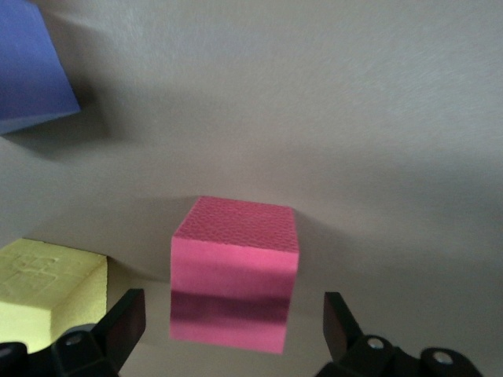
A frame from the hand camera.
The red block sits 3.8 cm from the gripper's fingertips.
